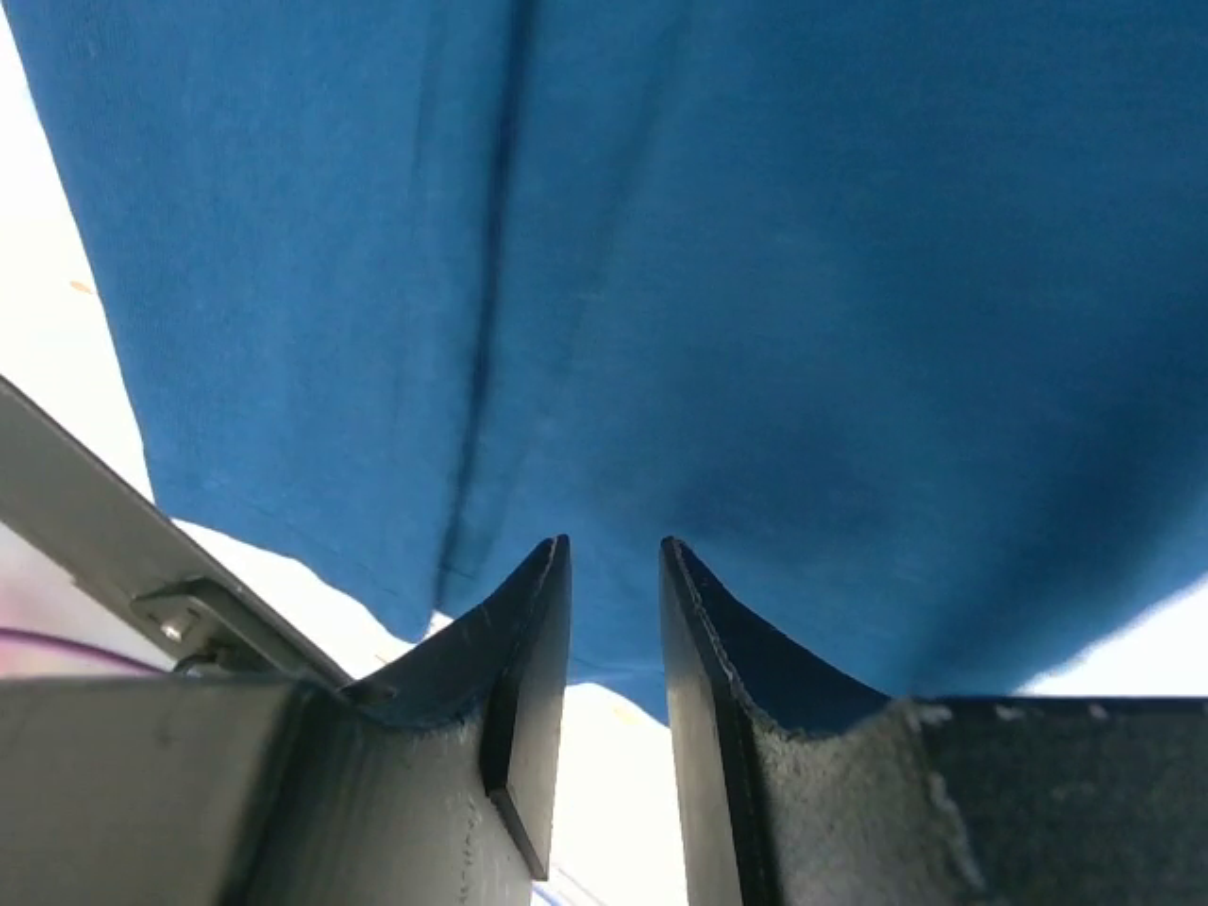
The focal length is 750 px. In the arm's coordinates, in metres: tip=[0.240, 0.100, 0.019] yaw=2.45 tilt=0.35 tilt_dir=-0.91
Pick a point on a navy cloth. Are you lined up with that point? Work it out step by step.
Navy cloth: pixel (820, 291)
Where the gripper would land: (636, 500)
Error right in the picture ~ 0.028 m
Error up in the picture ~ 0.058 m
Picture right, in the arm's axes = (cos(yaw), sin(yaw)) = (cos(2.45), sin(2.45)) = (-0.770, 0.638)
Picture up, in the arm's axes = (-sin(yaw), cos(yaw)) = (-0.638, -0.770)
Move = error right * picture right + error up * picture up = 0.028 * (-0.770, 0.638) + 0.058 * (-0.638, -0.770) = (-0.059, -0.027) m
Goal = tip + move = (0.240, 0.100) + (-0.059, -0.027) = (0.181, 0.073) m
Distance to move = sqrt((-0.059)**2 + (-0.027)**2) = 0.065 m
Lined up (within 0.02 m)? 0.065 >= 0.02, so no
